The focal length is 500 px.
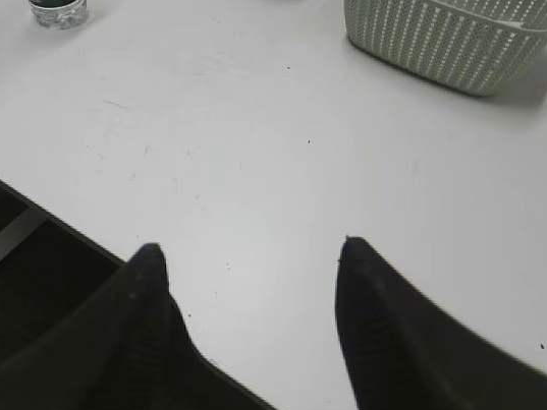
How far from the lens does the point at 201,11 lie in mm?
551

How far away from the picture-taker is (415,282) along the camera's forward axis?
14.58 inches

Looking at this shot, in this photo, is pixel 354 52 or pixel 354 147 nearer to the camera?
pixel 354 147

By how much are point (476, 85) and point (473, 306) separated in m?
0.22

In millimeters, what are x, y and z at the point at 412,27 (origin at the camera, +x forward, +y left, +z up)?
(459, -128, 164)

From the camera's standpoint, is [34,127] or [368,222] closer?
[368,222]

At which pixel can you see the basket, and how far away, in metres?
(450, 16), 0.430 metres

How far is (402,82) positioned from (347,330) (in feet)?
1.40

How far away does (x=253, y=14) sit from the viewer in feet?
1.82

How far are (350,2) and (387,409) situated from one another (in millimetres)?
467

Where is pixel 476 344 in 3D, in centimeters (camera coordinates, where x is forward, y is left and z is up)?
(7.9, -3.1, -2.1)

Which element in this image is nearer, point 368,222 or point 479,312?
point 479,312

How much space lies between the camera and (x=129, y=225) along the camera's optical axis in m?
0.39

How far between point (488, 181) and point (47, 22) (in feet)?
1.50

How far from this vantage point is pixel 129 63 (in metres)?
0.49

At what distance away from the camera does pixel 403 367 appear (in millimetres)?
80

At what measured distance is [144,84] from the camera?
477 millimetres

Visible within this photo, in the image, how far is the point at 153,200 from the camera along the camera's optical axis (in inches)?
15.74
